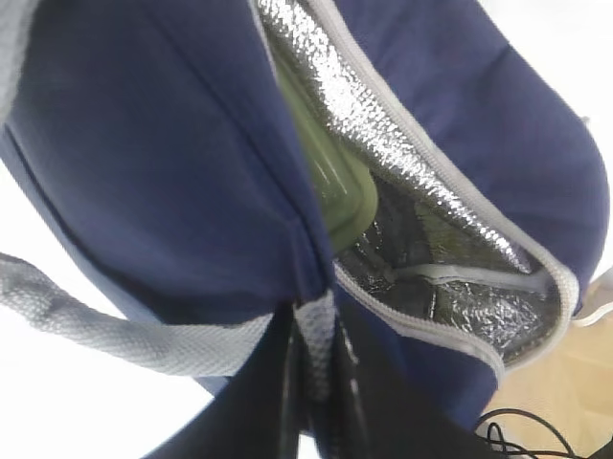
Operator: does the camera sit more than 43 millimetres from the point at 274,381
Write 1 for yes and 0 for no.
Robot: 1
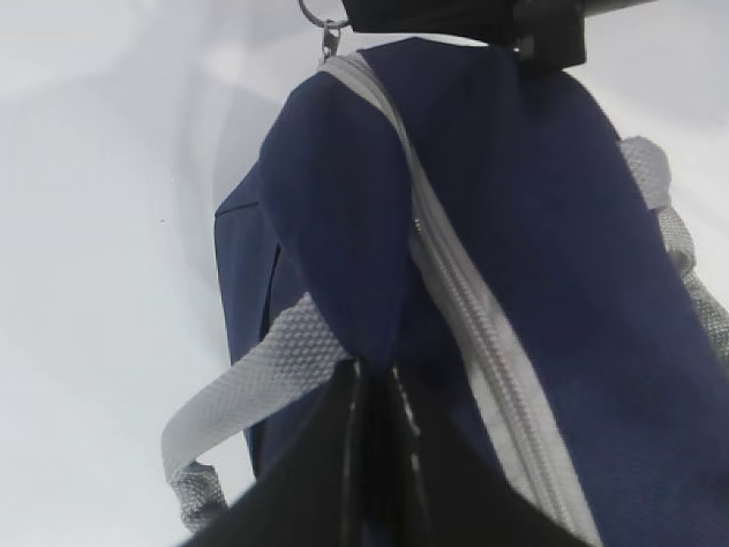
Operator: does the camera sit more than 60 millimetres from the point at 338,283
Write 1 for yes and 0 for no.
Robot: 1
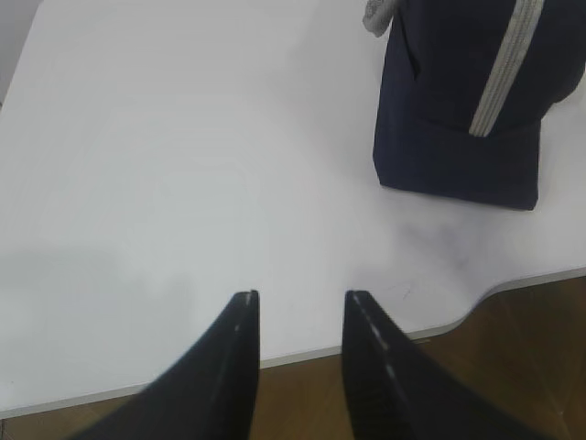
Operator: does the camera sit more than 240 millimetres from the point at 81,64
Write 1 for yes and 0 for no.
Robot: 1
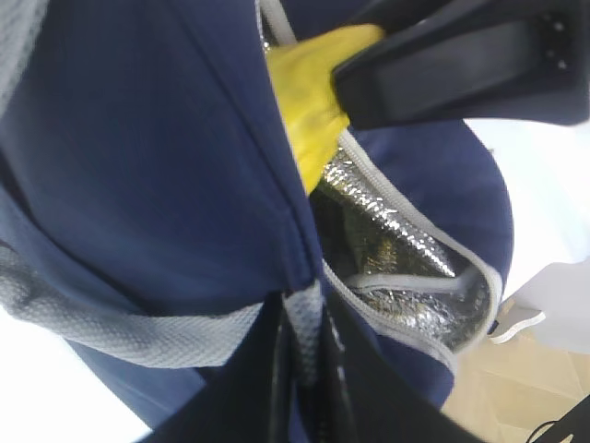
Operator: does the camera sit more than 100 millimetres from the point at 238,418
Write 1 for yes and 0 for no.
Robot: 0
